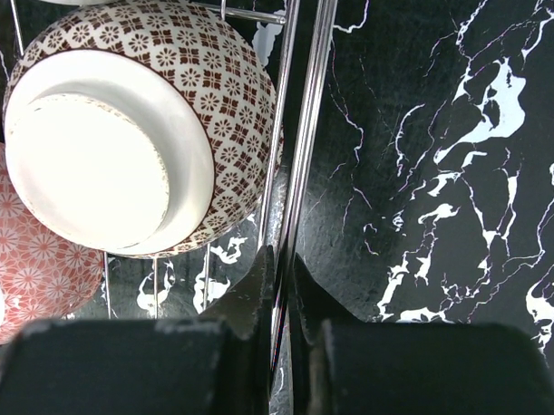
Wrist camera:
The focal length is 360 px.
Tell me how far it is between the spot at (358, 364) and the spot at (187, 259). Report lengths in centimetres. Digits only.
20.8

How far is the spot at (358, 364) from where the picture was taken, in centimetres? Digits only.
3.5

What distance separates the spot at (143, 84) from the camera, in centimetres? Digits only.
11.2

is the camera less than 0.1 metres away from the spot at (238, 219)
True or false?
False

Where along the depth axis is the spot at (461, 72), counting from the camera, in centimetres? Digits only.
17.6

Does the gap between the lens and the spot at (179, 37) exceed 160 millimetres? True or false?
False

